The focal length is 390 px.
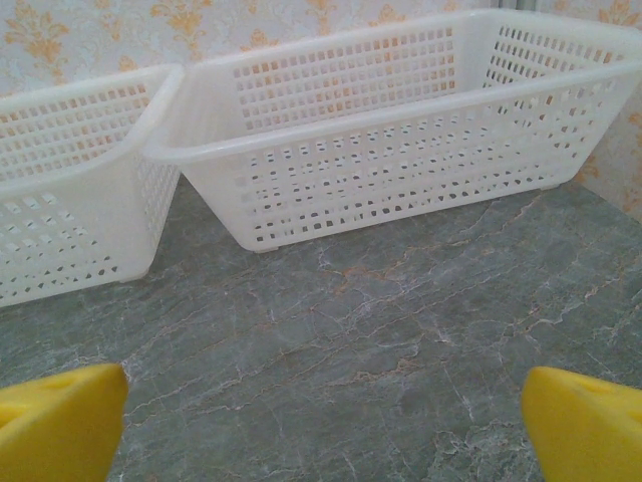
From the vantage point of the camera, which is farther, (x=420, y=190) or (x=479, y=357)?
(x=420, y=190)

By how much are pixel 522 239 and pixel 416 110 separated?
0.421 feet

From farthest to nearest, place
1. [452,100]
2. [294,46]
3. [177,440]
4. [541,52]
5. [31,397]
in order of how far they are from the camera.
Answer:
[294,46] → [541,52] → [452,100] → [177,440] → [31,397]

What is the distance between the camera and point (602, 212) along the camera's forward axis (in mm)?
286

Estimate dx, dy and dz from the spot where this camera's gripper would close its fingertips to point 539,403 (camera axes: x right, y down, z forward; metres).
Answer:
(0.048, 0.002, -0.006)

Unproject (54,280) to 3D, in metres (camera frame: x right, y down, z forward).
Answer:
(-0.188, 0.030, 0.269)

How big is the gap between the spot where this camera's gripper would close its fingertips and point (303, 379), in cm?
12.7

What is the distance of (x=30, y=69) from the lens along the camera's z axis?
0.400 meters

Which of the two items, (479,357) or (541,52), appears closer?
(479,357)

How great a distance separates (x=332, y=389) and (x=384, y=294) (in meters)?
0.073

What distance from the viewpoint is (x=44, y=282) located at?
26.9 centimetres

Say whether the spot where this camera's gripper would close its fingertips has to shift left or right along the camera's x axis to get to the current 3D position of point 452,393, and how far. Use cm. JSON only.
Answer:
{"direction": "right", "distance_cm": 6.3}

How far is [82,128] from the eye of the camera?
1.376 ft

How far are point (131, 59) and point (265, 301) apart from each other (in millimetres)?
319

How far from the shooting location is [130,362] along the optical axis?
0.785 feet

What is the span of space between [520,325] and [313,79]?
33.5 cm

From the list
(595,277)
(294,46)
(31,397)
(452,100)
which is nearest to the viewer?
(31,397)

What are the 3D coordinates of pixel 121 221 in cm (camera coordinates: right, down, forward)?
(-13.0, -1.0, 24.9)

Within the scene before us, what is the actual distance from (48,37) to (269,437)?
0.435 m

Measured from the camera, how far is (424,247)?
0.284 meters

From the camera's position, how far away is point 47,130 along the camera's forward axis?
1.366 ft

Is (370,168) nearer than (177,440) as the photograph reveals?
No

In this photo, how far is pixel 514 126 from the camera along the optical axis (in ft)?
0.805

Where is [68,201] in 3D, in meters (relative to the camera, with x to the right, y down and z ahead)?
(-0.142, -0.020, 0.216)

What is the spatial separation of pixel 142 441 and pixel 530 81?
0.287 m

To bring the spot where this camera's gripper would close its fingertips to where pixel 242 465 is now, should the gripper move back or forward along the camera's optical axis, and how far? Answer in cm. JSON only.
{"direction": "forward", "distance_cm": 8.8}

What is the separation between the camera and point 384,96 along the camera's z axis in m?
0.456
